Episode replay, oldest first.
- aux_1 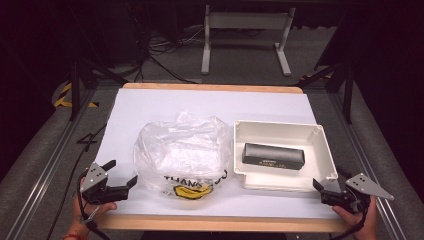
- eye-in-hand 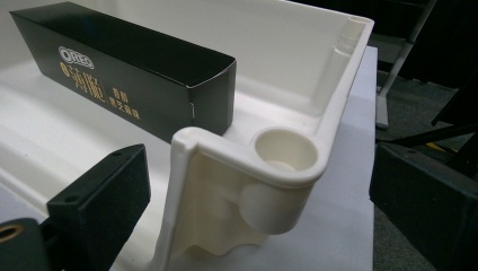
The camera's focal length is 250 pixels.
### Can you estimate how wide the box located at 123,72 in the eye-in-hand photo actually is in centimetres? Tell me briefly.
Around 6.8cm, I'd say.

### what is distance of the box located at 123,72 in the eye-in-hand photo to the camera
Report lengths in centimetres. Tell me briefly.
Somewhere near 15.4cm.

